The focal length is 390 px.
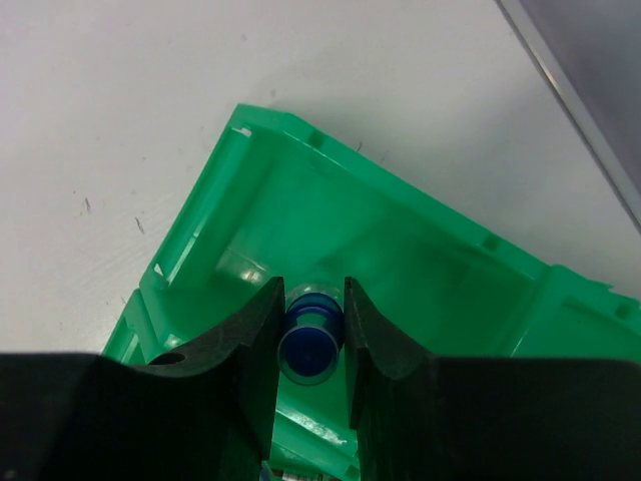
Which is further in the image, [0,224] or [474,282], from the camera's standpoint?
[0,224]

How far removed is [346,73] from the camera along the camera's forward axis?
250mm

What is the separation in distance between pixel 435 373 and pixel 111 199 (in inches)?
10.74

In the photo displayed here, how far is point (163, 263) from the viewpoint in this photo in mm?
216

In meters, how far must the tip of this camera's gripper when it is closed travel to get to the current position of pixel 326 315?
0.020

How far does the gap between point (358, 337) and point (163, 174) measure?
0.211m

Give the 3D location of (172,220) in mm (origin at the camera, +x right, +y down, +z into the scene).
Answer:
(-102, -11, 256)

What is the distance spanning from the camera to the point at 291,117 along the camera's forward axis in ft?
0.572

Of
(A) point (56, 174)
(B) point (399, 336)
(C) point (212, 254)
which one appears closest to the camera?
(B) point (399, 336)

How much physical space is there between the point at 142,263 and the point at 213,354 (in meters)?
0.205

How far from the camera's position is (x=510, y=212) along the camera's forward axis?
0.249 m

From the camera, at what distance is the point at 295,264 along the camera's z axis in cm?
25.2

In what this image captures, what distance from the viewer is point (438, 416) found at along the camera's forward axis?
3.2 centimetres

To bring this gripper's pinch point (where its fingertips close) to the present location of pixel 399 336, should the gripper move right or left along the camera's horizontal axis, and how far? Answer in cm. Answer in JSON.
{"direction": "right", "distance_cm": 2.2}

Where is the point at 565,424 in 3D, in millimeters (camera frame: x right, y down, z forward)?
(18, 15, 30)

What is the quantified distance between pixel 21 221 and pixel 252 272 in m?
0.159

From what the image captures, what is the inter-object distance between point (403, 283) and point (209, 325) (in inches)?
4.75

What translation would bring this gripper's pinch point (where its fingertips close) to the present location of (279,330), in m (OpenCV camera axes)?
(-0.010, 0.010, -0.025)

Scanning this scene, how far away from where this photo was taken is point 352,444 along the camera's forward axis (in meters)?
0.177

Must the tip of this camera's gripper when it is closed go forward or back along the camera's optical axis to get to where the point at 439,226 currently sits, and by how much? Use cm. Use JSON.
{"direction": "forward", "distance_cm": 2.4}

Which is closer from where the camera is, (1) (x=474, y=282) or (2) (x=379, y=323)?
(2) (x=379, y=323)

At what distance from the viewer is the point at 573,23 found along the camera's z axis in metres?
0.252

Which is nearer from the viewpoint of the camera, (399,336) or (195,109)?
(399,336)

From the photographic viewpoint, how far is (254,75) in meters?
0.252

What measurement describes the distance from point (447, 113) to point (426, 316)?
12.9 cm

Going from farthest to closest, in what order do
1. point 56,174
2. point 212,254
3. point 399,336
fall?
point 56,174, point 212,254, point 399,336

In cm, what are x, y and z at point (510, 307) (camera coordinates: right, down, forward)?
(8.4, 3.2, 18.2)
